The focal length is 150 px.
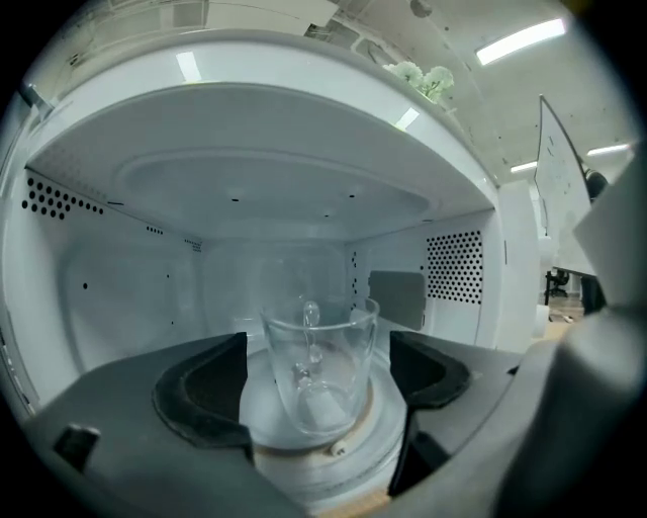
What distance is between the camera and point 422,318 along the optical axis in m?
0.153

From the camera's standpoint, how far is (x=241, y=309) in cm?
25.1

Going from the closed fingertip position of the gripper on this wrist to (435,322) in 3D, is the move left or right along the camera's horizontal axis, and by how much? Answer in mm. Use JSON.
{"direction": "right", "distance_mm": 114}

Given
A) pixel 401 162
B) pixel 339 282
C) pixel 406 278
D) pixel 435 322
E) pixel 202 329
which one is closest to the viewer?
pixel 401 162

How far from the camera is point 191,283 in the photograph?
0.200m

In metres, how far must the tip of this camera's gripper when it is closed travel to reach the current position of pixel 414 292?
0.118

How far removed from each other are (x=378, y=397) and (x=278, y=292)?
0.742 ft

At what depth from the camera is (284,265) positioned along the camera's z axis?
0.281 meters

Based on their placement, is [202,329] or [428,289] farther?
[202,329]

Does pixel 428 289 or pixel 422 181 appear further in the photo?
pixel 428 289

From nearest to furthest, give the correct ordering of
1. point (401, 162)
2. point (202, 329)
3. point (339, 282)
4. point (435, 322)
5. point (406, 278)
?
1. point (401, 162)
2. point (435, 322)
3. point (406, 278)
4. point (202, 329)
5. point (339, 282)

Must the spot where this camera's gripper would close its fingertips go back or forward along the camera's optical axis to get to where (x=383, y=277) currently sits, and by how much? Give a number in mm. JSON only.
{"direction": "forward", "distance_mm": 109}

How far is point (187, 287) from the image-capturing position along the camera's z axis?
0.629ft

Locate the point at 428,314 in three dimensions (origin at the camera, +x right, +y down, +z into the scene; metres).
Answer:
(0.118, 0.062, 0.146)

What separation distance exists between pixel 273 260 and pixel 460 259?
0.892 feet

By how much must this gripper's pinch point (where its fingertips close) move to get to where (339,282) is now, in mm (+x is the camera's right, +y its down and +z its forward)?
(26, -3, 208)

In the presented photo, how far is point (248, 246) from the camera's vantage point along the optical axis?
0.254 metres

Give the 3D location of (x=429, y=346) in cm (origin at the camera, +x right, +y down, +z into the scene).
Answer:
(4.6, 3.8, 5.3)

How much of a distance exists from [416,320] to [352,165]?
7.18 inches

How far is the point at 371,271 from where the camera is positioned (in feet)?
0.809

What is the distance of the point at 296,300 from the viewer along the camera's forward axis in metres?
0.289

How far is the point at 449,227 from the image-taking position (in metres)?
0.124

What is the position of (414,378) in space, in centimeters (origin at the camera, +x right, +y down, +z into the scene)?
(4.2, 5.5, 5.2)

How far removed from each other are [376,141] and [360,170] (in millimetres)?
20

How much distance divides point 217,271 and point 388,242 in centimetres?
28.3

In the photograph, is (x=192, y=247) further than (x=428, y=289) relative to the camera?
Yes

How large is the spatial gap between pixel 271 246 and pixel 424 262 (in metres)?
0.239
